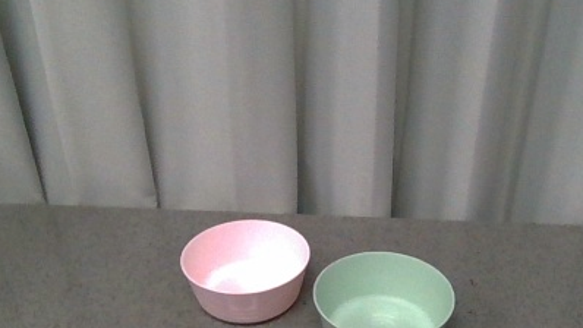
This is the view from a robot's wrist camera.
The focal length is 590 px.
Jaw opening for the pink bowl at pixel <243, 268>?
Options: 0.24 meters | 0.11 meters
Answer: 0.11 meters
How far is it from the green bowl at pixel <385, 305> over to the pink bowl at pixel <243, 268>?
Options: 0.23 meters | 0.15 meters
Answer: 0.15 meters
